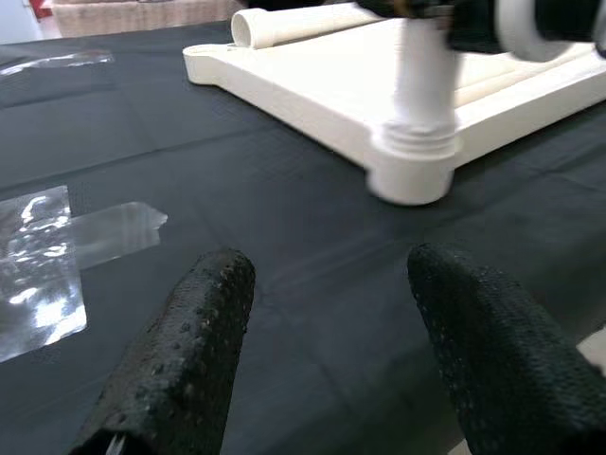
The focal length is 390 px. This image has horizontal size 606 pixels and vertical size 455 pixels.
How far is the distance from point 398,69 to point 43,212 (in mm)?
243

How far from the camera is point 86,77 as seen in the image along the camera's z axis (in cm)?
44.8

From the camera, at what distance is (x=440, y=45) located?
208mm

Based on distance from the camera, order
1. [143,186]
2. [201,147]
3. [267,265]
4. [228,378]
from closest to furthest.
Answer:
[228,378] < [267,265] < [143,186] < [201,147]

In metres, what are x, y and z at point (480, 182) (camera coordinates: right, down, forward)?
(0.129, -0.032, 0.285)

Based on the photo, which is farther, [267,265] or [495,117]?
[495,117]

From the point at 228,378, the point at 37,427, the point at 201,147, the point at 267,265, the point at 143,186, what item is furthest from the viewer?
the point at 201,147

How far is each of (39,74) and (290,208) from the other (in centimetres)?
40.5

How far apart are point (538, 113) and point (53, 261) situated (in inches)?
14.71

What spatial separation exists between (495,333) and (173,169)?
0.892 feet

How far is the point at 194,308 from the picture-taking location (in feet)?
0.222

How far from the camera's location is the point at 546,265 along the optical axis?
0.714 ft

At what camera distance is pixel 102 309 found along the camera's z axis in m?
0.184

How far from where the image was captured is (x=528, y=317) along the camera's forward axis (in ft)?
0.213

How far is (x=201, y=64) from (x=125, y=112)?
0.108 m

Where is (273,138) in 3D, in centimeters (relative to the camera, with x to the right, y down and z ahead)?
(-3.2, -7.7, 33.9)

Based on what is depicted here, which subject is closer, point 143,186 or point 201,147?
point 143,186

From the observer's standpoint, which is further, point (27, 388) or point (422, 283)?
point (27, 388)

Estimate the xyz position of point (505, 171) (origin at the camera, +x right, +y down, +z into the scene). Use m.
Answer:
(0.155, -0.043, 0.299)

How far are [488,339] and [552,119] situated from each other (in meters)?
0.354

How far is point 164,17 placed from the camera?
744 millimetres

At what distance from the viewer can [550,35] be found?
164 mm

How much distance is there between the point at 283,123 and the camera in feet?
1.195
